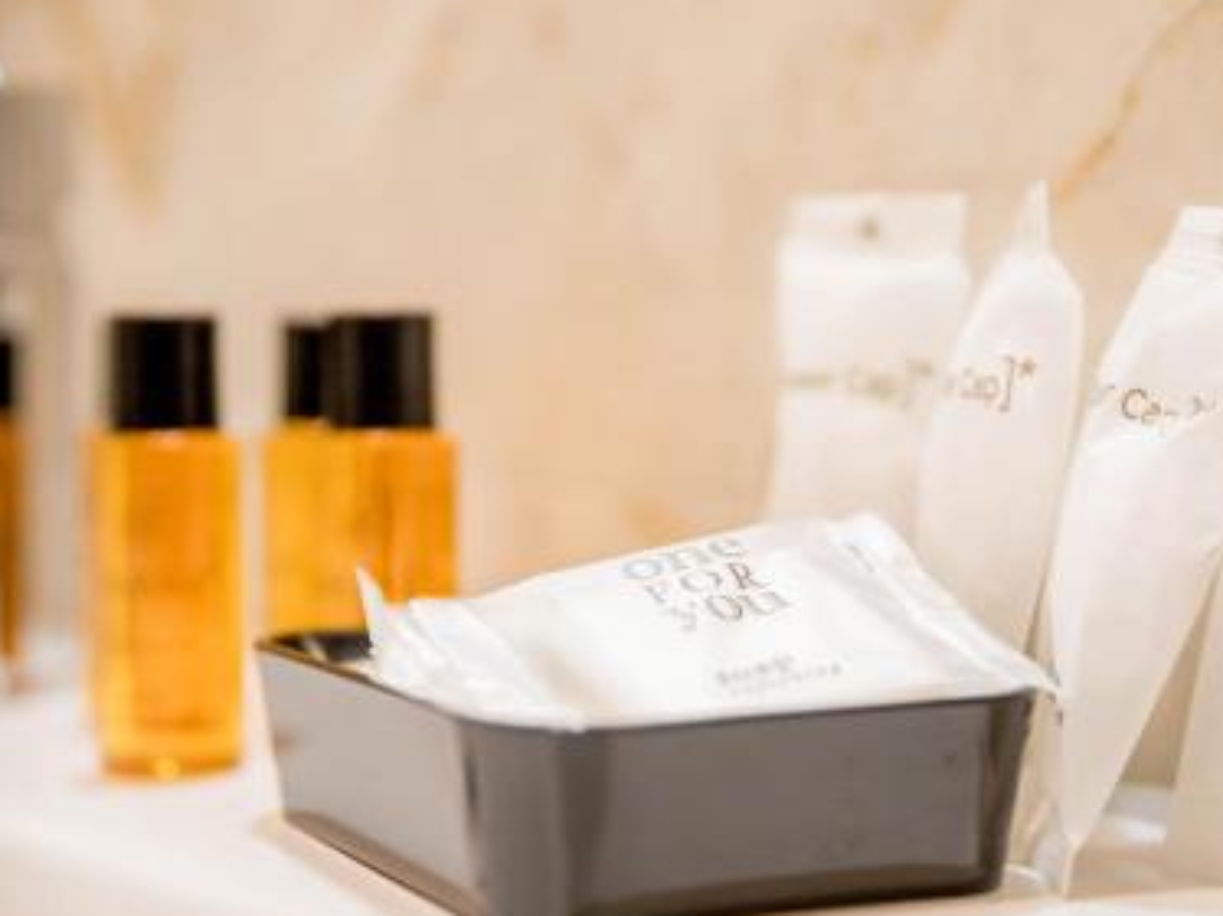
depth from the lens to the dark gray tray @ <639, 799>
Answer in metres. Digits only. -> 0.43
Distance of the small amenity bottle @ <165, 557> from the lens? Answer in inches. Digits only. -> 24
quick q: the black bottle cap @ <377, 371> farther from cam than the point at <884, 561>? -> Yes.
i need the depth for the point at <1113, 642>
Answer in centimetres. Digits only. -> 47
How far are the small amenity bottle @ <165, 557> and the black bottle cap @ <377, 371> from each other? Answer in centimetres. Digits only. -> 6
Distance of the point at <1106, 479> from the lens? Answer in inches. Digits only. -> 18
